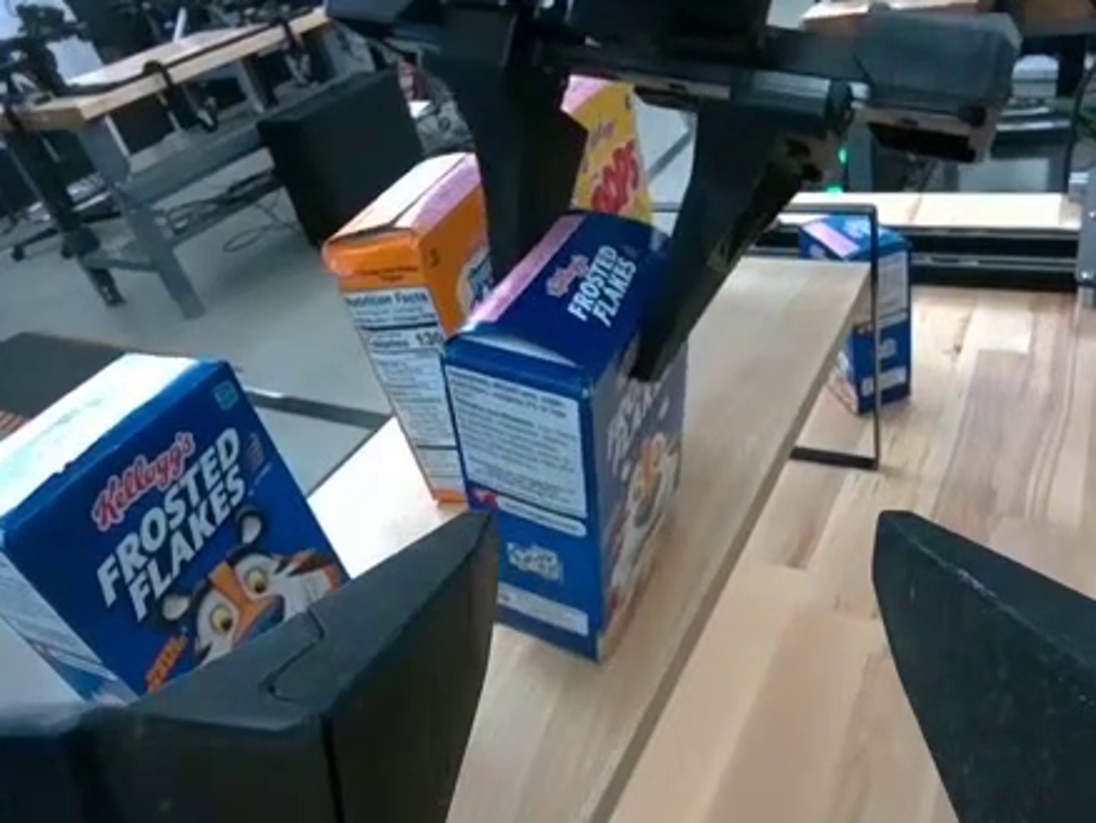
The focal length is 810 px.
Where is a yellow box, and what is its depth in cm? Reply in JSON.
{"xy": [409, 253], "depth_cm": 27.0}
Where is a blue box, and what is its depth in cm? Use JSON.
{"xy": [564, 426], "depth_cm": 20.3}
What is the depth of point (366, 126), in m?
3.286
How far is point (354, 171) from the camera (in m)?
3.261
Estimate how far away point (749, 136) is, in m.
0.192
